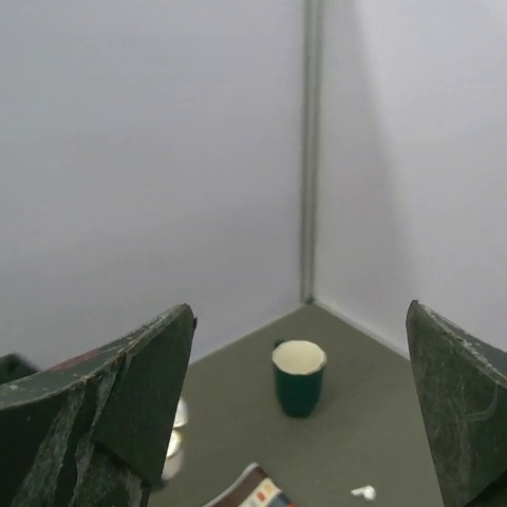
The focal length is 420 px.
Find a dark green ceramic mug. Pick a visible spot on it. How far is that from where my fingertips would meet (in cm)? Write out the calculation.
Where the fingertips would meet: pixel (300, 313), depth ≈ 14.9 cm
Dark green ceramic mug: pixel (300, 361), depth ≈ 70.6 cm
Forward = object depth - fingertip depth = 70.6 - 14.9 = 55.7 cm
Right of the fingertips ≈ -1.3 cm
Down from the fingertips ≈ 15.8 cm
Distance = sqrt(forward^2 + right^2 + down^2) = sqrt(55.7^2 + (-1.3)^2 + 15.8^2) = 57.9 cm
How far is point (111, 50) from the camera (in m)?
0.58
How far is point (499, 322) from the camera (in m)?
0.72
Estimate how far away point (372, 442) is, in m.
0.67
